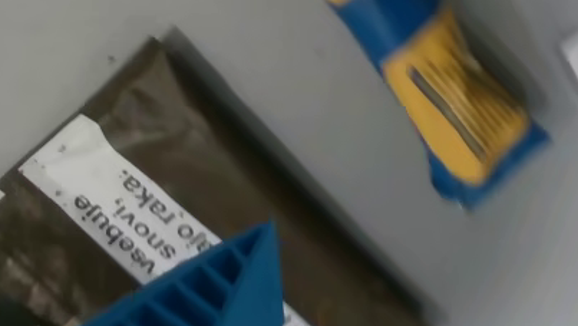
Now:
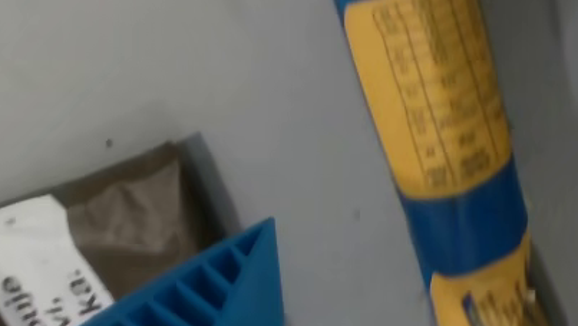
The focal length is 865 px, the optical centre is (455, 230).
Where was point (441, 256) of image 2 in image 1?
[377, 42]
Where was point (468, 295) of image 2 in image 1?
[412, 68]
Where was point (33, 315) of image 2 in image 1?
[107, 222]
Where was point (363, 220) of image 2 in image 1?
[325, 54]
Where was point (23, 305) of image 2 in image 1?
[96, 216]
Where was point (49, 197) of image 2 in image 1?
[82, 117]
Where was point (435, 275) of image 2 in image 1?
[382, 62]
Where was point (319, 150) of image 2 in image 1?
[268, 6]
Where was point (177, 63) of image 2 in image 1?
out of view
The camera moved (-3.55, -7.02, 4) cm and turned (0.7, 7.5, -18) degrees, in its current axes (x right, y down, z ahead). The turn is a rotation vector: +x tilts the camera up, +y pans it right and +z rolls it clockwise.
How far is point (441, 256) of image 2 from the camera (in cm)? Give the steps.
In image 1: (377, 42)
Lens distortion: small
Without the rotation = (377, 42) rotated by (-0.7, -7.5, 18) degrees = (325, 17)
Parallax in y = 17 - 256 = -239 px
Pixels from centre = 17 - 230 = -213 px
Depth = (focal length * move down - pixels from centre * move ahead) / parallax = (865 * (-7.02) - (-213) * 4) / (-239) = (-6072.3 - (-852)) / (-239) = -5220.3 / (-239) = 21.8 cm
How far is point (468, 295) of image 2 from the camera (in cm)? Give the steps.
In image 1: (412, 68)
Lens distortion: small
Without the rotation = (412, 68) rotated by (-0.7, -7.5, 18) degrees = (351, 54)
Parallax in y = 54 - 295 = -241 px
Pixels from centre = 54 - 230 = -176 px
Depth = (focal length * move down - pixels from centre * move ahead) / parallax = (865 * (-7.02) - (-176) * 4) / (-241) = (-6072.3 - (-704)) / (-241) = -5368.3 / (-241) = 22.3 cm
